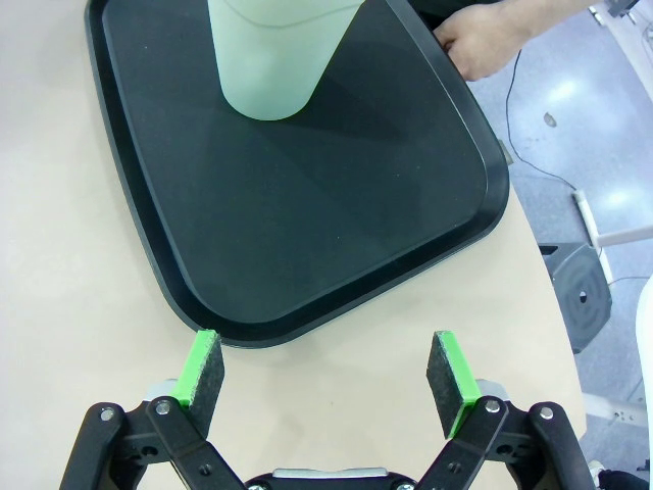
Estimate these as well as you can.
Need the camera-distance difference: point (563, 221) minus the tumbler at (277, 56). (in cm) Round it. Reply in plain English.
The camera's distance to point (563, 221) is greater than its distance to the tumbler at (277, 56) by 109 cm.
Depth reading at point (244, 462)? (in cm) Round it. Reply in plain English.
From where the picture was taken, point (244, 462) is about 21 cm away.
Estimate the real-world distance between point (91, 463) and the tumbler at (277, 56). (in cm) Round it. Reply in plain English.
In the real scene, point (91, 463) and the tumbler at (277, 56) are separated by 18 cm, point to point.
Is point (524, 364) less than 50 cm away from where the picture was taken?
yes
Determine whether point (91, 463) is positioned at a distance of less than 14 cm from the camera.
yes
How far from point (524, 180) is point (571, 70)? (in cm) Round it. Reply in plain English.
Measured in 3D, the distance from point (571, 70) to point (524, 180) is 86 cm.
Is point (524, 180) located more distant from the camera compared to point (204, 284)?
yes
